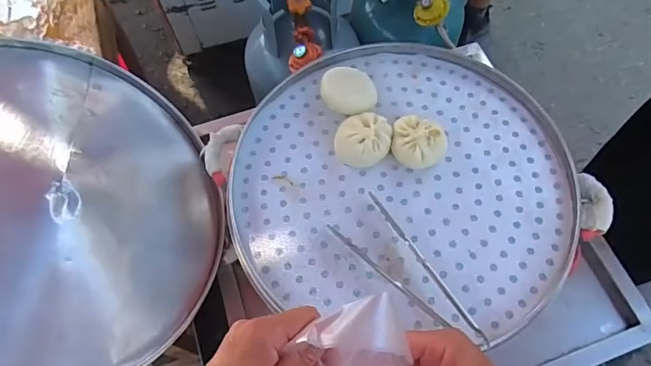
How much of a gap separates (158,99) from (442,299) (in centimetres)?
53.1

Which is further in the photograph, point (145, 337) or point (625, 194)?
point (625, 194)

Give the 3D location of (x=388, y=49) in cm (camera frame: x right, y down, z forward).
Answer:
(10.3, -21.8, 75.0)

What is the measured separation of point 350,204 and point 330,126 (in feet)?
0.429

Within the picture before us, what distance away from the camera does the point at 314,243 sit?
622 millimetres

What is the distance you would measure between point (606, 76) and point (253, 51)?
1.333m

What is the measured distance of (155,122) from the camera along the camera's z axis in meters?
0.722

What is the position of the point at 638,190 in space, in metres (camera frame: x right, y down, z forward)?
(0.719, 0.018, 1.040)

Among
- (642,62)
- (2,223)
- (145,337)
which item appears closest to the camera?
(2,223)

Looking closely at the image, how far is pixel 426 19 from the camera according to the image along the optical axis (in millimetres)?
1055

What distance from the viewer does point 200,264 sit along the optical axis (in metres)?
0.695

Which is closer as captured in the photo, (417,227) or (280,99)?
(417,227)

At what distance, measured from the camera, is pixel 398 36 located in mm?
1246

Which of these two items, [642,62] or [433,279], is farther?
[642,62]

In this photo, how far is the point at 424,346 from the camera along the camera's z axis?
1.116 feet

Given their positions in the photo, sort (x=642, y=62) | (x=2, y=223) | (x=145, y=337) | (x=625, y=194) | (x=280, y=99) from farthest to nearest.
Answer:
(x=642, y=62)
(x=625, y=194)
(x=280, y=99)
(x=145, y=337)
(x=2, y=223)

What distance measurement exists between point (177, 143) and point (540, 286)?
56.0 cm

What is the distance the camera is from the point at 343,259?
0.608m

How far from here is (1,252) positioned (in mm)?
566

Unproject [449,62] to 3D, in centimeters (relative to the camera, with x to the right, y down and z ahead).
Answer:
(20.0, -19.5, 73.6)

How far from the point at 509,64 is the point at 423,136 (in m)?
1.339

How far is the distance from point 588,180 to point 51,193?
0.694 m

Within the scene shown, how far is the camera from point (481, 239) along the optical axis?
61.4 centimetres
